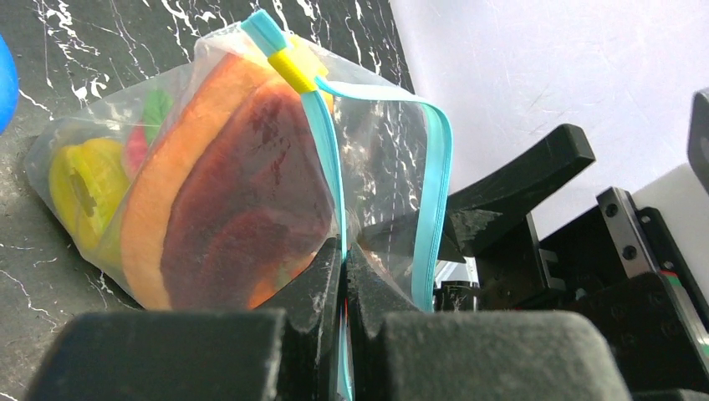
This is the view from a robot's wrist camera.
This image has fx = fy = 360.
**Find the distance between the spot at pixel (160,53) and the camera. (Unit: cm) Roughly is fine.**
33

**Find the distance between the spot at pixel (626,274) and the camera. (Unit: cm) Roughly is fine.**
14

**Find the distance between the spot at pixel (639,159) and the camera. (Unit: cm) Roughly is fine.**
57

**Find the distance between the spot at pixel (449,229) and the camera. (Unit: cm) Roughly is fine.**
19

